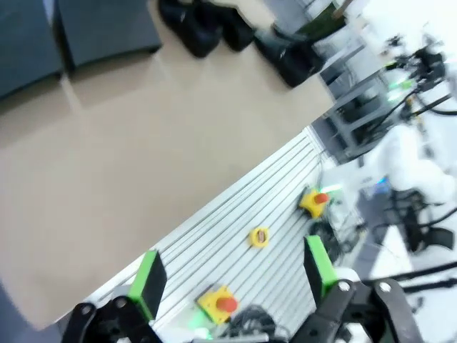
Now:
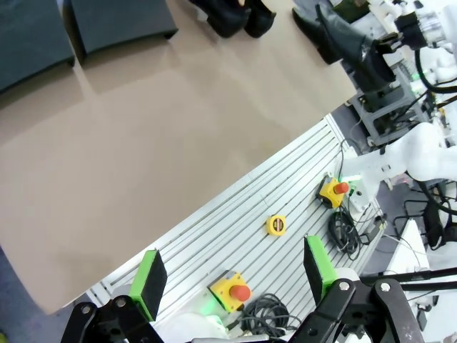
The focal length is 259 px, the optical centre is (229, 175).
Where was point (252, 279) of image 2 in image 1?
[238, 291]
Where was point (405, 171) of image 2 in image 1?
[385, 179]
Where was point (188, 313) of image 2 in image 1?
[176, 327]
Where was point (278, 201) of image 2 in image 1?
[260, 213]
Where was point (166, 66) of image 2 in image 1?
[150, 81]
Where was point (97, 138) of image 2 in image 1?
[83, 152]
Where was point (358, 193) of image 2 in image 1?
[338, 202]
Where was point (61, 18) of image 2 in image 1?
[50, 32]
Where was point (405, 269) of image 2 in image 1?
[388, 274]
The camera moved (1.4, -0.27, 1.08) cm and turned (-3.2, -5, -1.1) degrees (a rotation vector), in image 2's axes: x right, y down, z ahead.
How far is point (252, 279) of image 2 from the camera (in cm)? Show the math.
Same point in image 1: (238, 291)
Lens distortion: too large to triangulate
Estimated depth: about 67.6 cm
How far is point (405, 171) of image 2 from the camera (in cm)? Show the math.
Same point in image 1: (385, 179)
Lens distortion: too large to triangulate
Estimated depth: about 75.2 cm
